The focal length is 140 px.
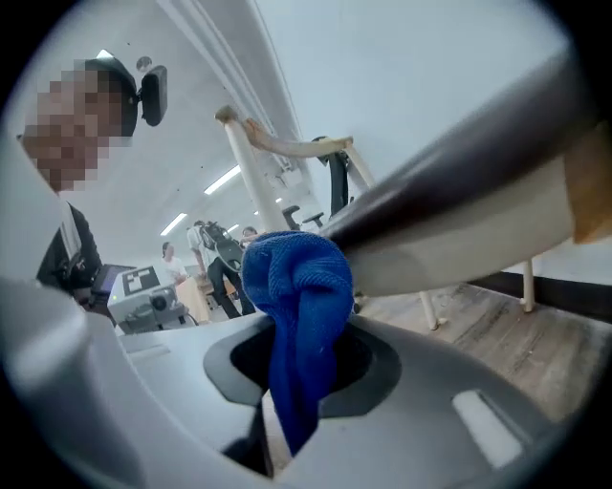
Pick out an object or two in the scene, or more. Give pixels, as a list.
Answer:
- seat [460,210]
- cloth [296,314]

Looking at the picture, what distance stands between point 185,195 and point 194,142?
1663 mm

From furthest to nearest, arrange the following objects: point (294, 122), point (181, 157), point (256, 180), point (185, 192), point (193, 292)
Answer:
point (185, 192)
point (181, 157)
point (294, 122)
point (193, 292)
point (256, 180)

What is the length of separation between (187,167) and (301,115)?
3.100 meters

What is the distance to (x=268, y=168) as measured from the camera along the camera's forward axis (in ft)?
13.137

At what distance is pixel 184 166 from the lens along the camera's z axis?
2609mm

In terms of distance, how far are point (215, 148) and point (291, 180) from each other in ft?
7.853

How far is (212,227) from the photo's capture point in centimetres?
165.1

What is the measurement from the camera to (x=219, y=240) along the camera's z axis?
62.92 inches

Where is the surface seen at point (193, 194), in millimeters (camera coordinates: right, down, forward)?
(-3260, -1350, 3475)

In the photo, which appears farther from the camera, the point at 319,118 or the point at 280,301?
the point at 319,118

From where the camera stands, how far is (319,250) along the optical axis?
0.243ft

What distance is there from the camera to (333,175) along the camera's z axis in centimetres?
89.6

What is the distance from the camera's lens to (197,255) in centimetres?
162.6

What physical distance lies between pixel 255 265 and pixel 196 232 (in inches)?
80.76

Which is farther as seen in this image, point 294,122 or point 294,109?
point 294,122

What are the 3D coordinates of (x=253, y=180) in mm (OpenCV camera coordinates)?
(-64, -74, 165)

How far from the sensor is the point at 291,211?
0.898 meters
